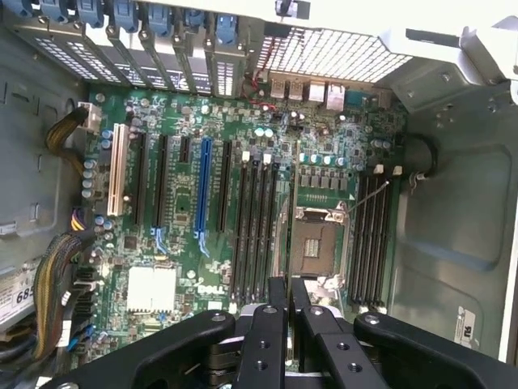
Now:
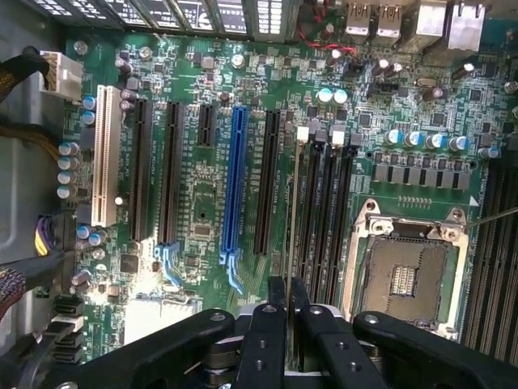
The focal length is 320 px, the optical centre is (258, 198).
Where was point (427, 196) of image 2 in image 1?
[324, 194]
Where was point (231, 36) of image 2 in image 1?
[200, 94]
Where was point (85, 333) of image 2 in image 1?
[96, 293]
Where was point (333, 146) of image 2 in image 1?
[265, 163]
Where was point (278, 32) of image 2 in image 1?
[230, 93]
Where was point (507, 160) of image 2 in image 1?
[369, 171]
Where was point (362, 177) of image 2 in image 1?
[284, 182]
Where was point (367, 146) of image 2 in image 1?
[287, 163]
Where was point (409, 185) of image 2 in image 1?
[313, 187]
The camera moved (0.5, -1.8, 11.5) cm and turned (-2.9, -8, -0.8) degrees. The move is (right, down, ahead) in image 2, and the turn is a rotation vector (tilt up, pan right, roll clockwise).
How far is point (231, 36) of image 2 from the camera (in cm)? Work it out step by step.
Match in image 1: (200, 94)
Lens distortion: small
Without the rotation = (200, 94) rotated by (2.9, 8, 0.8) degrees = (246, 77)
Parallax in y = 77 − 36 = 41 px
Pixels from centre = 77 − 198 = -121 px
Depth = (focal length × move down − pixels from centre × move ahead) ÷ parallax = (320 × (-1.8) − (-121) × 11.5) ÷ 41 = (-576 − (-1391.5)) ÷ 41 = 815.5 ÷ 41 = 19.9 cm
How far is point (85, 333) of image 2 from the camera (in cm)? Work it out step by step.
Match in image 1: (96, 293)
Lens distortion: small
Without the rotation = (96, 293) rotated by (2.9, 8, 0.8) degrees = (149, 269)
Parallax in x = 149 − 85 = 64 px
Pixels from centre = 149 − 258 = -109 px
Depth = (focal length × move right − pixels from centre × move ahead) ÷ parallax = (320 × 0.5 − (-109) × 11.5) ÷ 64 = (160 − (-1253.5)) ÷ 64 = 1413.5 ÷ 64 = 22.1 cm
